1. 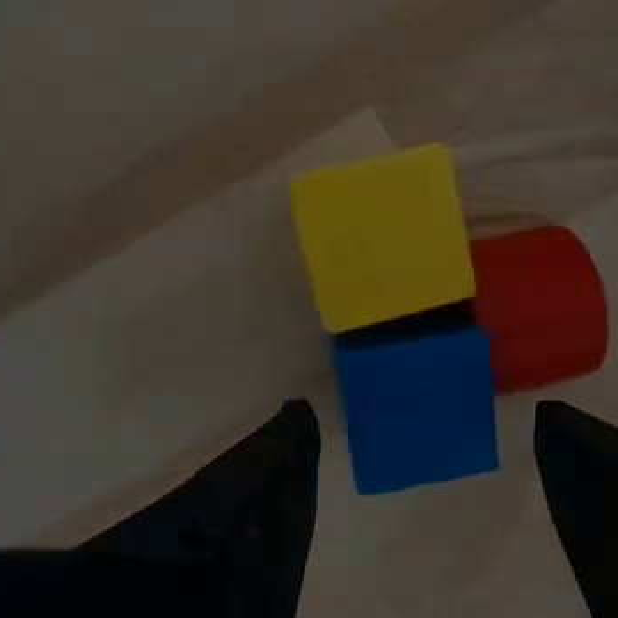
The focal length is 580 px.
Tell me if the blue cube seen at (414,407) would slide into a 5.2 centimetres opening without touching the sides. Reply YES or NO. YES
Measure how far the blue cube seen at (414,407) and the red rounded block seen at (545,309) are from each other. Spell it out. Four centimetres
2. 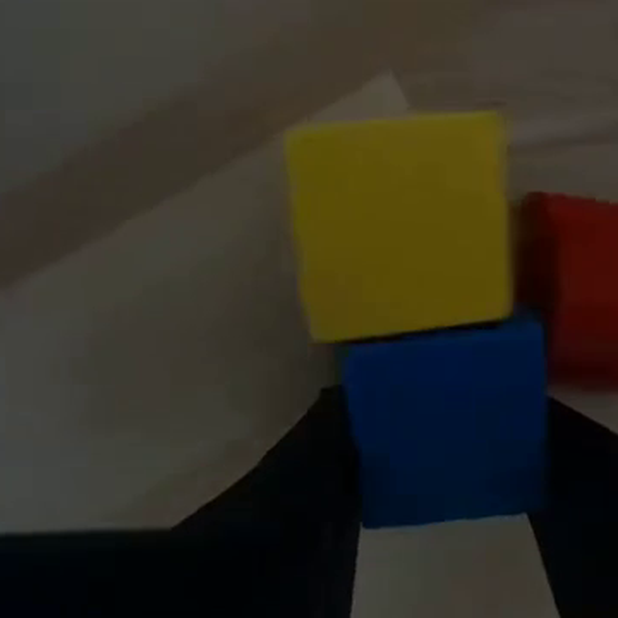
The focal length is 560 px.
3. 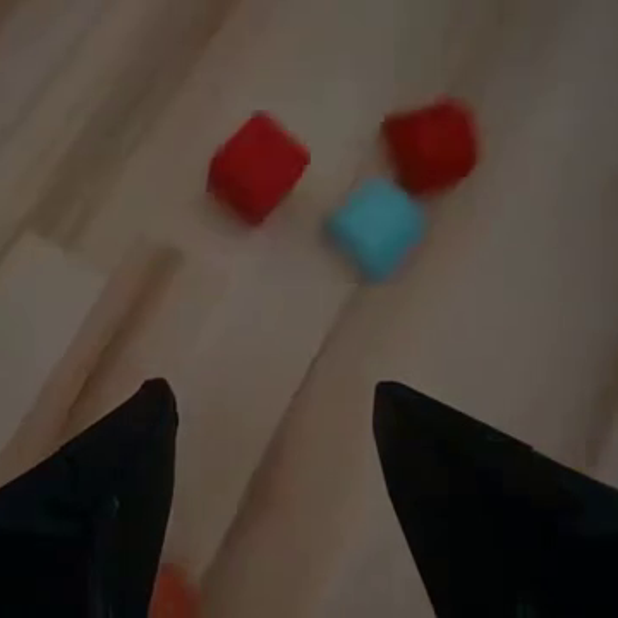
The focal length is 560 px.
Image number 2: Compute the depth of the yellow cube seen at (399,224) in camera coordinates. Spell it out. Seven centimetres
